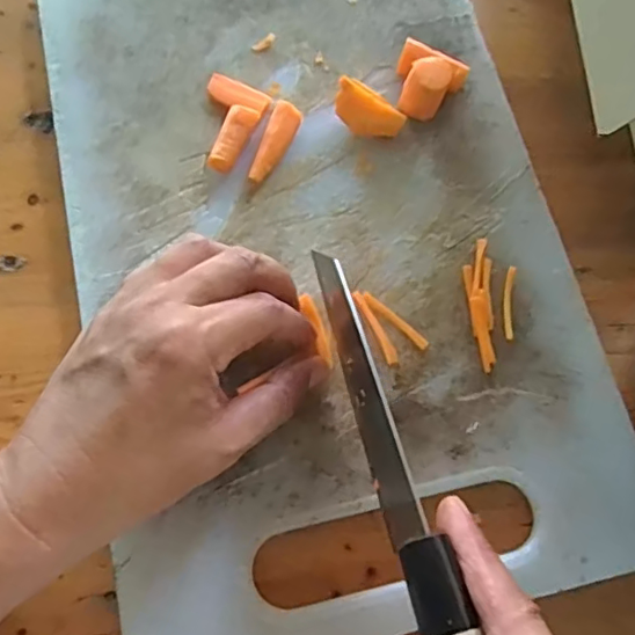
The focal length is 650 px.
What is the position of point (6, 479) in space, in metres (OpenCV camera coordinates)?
(-0.116, 0.061, 0.245)

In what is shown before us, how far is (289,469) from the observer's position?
1.003 feet

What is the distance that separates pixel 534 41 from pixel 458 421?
0.821 feet

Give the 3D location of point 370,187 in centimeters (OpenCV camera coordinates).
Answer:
(2.9, -7.1, 35.4)

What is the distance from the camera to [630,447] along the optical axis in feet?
1.018

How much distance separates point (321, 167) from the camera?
1.170 feet

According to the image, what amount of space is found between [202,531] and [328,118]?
22.7 centimetres

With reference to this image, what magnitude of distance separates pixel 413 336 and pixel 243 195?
0.117 m

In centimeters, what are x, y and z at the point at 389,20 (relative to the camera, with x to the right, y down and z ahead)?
(4.3, -17.7, 39.0)

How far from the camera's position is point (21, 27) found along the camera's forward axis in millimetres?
392

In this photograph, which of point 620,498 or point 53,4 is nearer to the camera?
point 620,498

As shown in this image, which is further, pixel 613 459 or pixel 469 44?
pixel 469 44

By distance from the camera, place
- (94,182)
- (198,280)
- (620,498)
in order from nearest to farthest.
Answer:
(198,280) < (620,498) < (94,182)

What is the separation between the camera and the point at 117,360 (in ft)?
0.813

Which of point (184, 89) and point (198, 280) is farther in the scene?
point (184, 89)

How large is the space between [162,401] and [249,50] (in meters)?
0.231

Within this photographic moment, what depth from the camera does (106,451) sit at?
9.41 inches

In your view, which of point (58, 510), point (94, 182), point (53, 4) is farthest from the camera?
point (53, 4)

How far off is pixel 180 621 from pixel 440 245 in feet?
0.718

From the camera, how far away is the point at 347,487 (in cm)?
30.3

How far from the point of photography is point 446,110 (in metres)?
0.373

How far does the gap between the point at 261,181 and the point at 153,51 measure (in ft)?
0.350

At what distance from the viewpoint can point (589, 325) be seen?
33.2 cm
